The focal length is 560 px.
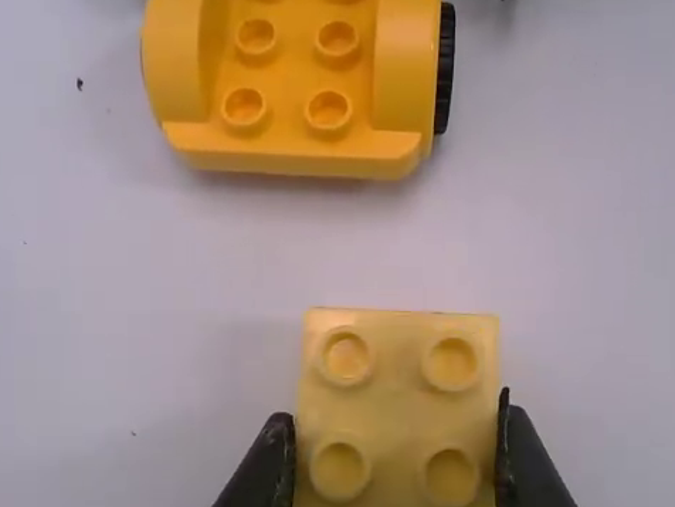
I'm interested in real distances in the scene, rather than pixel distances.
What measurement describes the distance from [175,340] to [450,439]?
64 millimetres

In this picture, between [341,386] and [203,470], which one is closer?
[341,386]

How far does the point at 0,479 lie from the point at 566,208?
12.8 centimetres

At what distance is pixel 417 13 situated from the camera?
10.0cm

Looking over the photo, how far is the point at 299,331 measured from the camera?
115 millimetres

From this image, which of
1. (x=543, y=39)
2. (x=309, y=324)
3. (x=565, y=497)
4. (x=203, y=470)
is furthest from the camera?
(x=543, y=39)

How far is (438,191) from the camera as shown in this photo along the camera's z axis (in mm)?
121

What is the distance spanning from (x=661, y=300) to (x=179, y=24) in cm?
10.9

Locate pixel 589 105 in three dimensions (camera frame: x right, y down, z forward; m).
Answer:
(0.058, -0.034, 0.123)

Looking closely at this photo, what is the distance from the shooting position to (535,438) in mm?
74

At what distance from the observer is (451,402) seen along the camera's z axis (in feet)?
0.262

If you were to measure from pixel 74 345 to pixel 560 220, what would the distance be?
107 millimetres

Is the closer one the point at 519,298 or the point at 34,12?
the point at 519,298

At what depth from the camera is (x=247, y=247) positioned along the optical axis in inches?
4.80

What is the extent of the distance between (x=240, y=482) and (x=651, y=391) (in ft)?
0.266

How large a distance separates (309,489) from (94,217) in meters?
0.082

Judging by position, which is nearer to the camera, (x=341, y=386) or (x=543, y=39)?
(x=341, y=386)

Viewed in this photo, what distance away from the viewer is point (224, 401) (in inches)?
4.43

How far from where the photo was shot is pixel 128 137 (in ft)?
0.438

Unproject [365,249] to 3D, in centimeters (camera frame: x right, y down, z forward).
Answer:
(0.6, -0.1, 11.9)

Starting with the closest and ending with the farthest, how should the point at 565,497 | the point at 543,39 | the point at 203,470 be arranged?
the point at 565,497 → the point at 203,470 → the point at 543,39

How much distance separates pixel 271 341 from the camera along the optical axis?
0.115 meters

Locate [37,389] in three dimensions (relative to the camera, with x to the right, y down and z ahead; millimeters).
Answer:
(-62, 28, 117)
